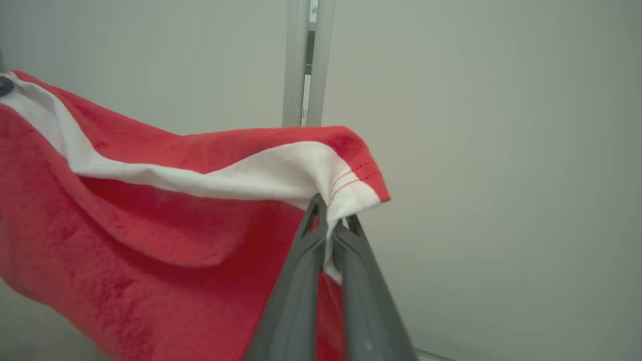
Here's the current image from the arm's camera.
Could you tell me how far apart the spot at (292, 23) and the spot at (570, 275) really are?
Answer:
697 mm
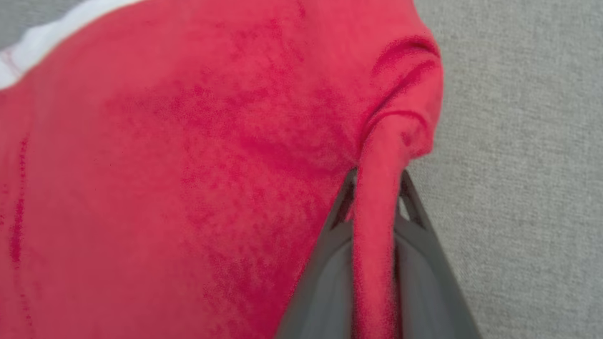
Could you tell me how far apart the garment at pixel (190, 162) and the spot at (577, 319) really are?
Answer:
169 mm
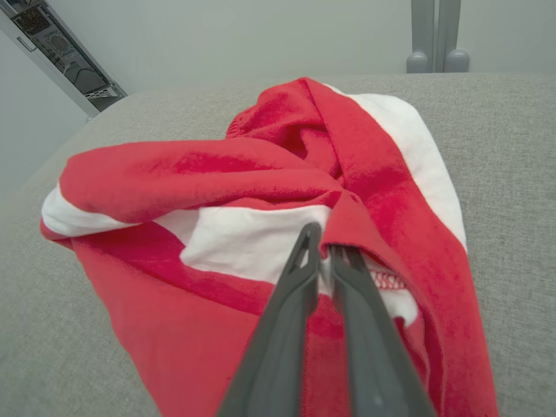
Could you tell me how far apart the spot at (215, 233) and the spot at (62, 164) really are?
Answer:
382 mm
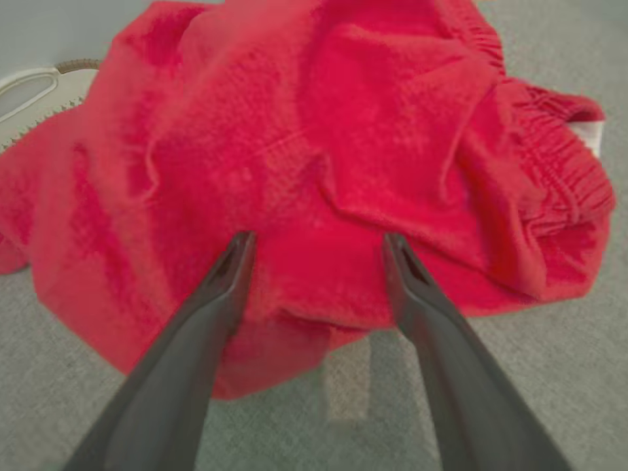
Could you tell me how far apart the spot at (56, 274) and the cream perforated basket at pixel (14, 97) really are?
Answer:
469 mm
